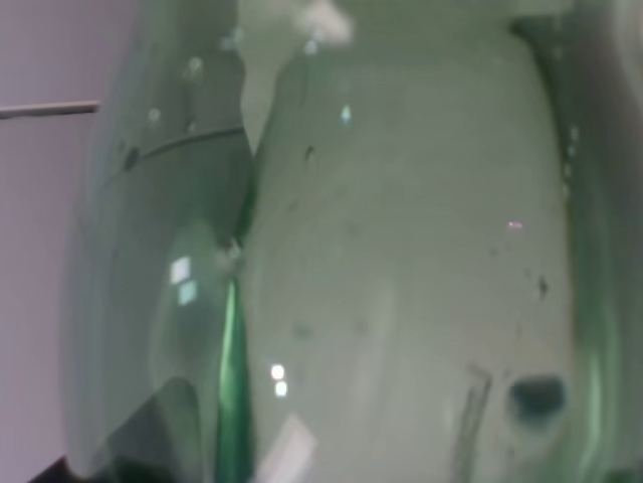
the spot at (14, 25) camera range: 38 centimeters.
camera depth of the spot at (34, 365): 38 centimeters.
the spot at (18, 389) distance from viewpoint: 37 centimeters.
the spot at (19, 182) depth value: 38 centimeters.
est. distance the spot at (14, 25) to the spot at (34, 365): 21 centimeters.
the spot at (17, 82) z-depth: 38 centimeters.
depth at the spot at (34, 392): 38 centimeters.
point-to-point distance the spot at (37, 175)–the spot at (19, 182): 1 centimeter.
